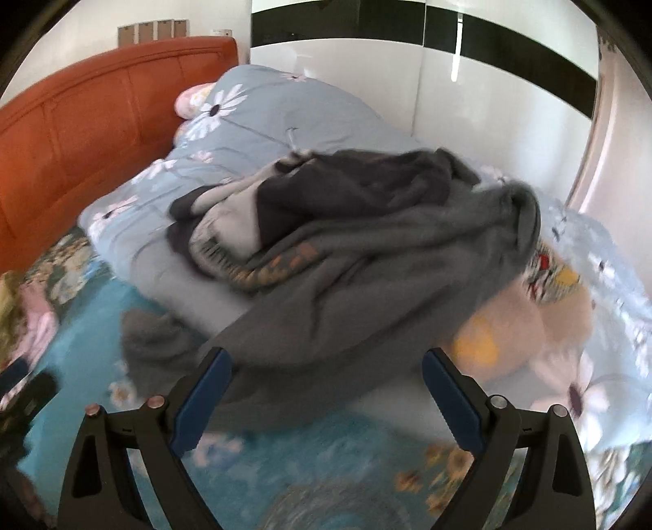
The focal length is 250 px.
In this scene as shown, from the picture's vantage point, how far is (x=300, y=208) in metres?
0.211

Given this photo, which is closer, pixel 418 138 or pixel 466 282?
pixel 466 282

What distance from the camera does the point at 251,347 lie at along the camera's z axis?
189mm

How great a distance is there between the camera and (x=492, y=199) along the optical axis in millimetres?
176

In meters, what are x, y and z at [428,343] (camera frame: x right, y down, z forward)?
(0.073, 0.045, 0.164)

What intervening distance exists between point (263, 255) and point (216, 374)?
0.152 meters

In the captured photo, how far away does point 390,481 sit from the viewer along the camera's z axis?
0.188 m

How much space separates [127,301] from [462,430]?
466mm

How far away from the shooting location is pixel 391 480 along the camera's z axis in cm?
18.8

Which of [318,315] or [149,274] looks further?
[149,274]

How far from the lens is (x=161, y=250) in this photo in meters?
0.340

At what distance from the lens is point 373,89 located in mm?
968

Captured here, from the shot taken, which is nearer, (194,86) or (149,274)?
(149,274)

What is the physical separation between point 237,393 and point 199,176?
49.8cm

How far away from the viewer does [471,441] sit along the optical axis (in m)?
0.060

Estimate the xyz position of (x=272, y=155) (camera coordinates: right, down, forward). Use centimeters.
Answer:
(-13.5, -31.6, 57.3)

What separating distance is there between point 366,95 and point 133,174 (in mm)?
1123
